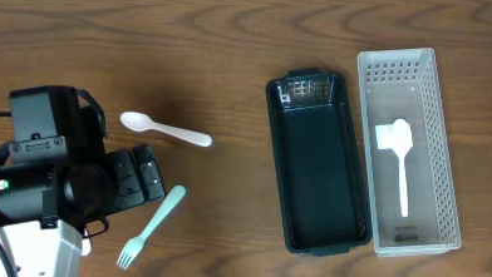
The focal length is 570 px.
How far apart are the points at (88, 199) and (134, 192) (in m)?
0.14
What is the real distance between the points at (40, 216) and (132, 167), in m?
0.20
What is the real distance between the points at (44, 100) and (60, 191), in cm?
10.3
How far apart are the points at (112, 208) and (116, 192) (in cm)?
2.1
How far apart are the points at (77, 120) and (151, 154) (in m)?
0.13
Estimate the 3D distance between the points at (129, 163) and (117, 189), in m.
0.03
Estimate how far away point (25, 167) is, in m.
0.47
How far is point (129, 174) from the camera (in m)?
0.64
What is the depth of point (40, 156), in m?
0.51
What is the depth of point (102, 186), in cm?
58.6
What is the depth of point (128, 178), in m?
0.64
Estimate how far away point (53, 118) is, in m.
0.52
